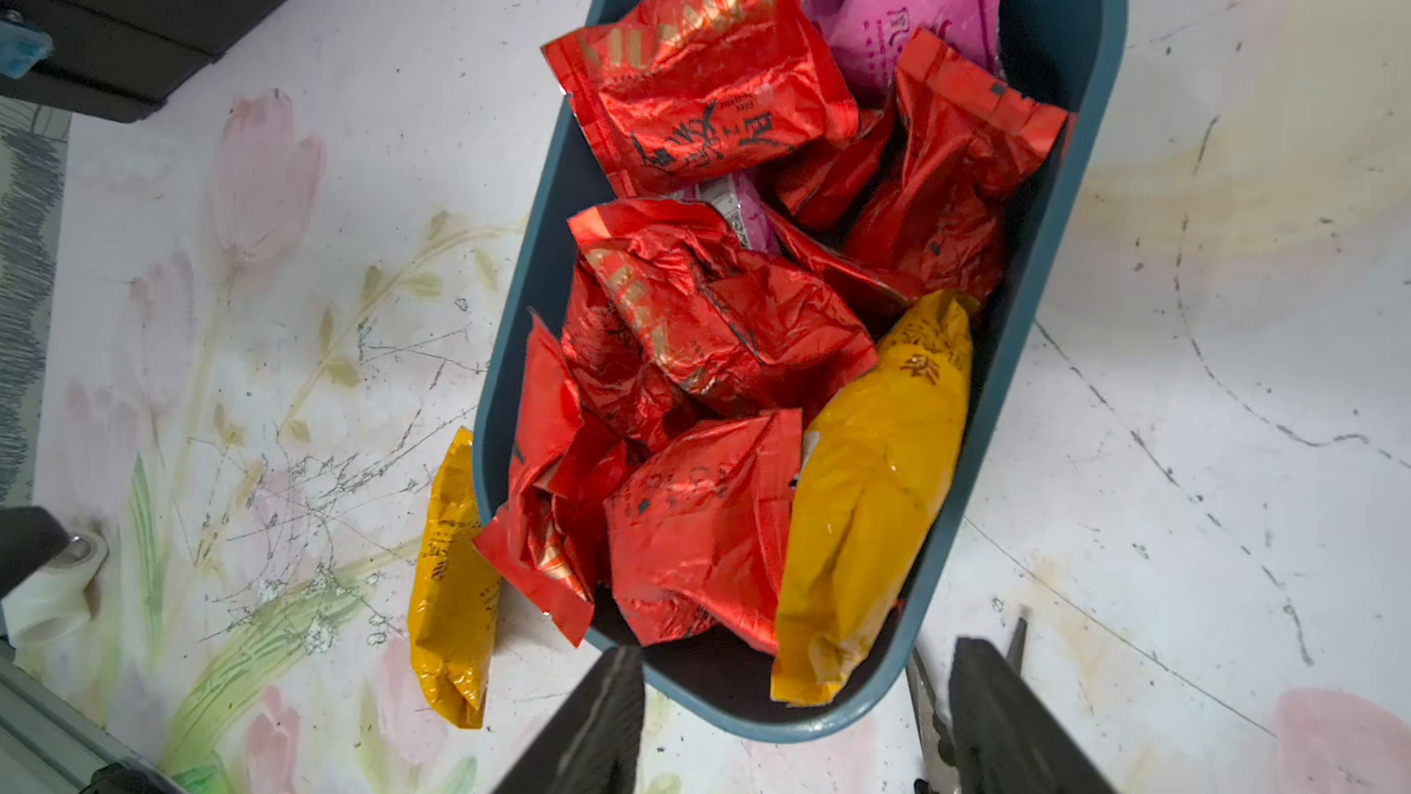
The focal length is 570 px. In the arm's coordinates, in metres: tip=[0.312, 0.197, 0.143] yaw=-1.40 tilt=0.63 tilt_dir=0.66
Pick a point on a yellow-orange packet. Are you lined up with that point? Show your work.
Yellow-orange packet: at (875, 486)
Spot straight below the gripper: (829, 628)
Offset right in the image ≈ 0.008 m
Offset up in the image ≈ 0.026 m
Image right, in the arm's axes = (cos(yaw), sin(yaw)) = (cos(-1.40), sin(-1.40)) = (0.170, -0.985)
Image up, in the arm's axes = (-sin(yaw), cos(yaw)) = (0.985, 0.170)
Move = offset right · image right + offset up · image up = 0.008 · (0.170, -0.985) + 0.026 · (0.985, 0.170) = (0.027, -0.003) m
Goal = tip + move = (0.312, 0.197) + (0.027, -0.003) = (0.339, 0.194) m
Length of the move = √(0.027² + (-0.003)²) = 0.027 m
Lined up (within 0.02 m)? 0.027 ≥ 0.02, so no
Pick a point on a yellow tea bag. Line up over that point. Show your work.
Yellow tea bag: at (448, 575)
Spot straight below the gripper: (829, 628)
Offset right in the image ≈ -0.179 m
Offset up in the image ≈ -0.023 m (measured parallel to the ground, though from here the point appears above the landing spot)
Image right, in the arm's axes = (cos(yaw), sin(yaw)) = (cos(-1.40), sin(-1.40)) = (0.170, -0.985)
Image up, in the arm's axes = (-sin(yaw), cos(yaw)) = (0.985, 0.170)
Move = offset right · image right + offset up · image up = -0.179 · (0.170, -0.985) + (-0.023) · (0.985, 0.170) = (-0.053, 0.172) m
Goal = tip + move = (0.312, 0.197) + (-0.053, 0.172) = (0.259, 0.369) m
Length of the move = √((-0.053)² + 0.172²) = 0.180 m
Lined up before the move (within 0.02 m)? 0.180 ≥ 0.02, so no
